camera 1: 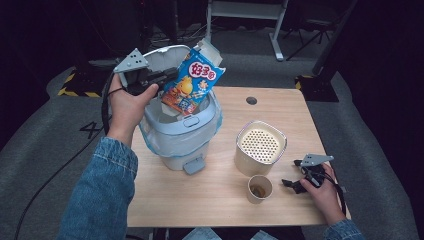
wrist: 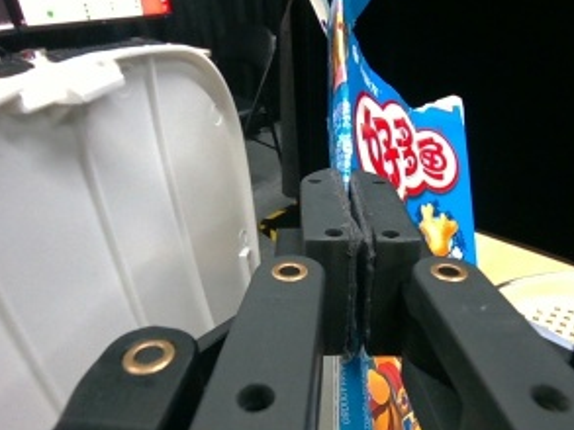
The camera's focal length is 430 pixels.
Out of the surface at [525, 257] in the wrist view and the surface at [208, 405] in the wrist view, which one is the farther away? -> the surface at [525, 257] in the wrist view
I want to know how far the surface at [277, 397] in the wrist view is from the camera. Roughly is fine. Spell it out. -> five centimetres
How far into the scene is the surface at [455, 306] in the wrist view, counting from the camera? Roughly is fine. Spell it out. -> seven centimetres
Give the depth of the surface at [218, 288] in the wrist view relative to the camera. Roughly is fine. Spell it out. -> eighteen centimetres
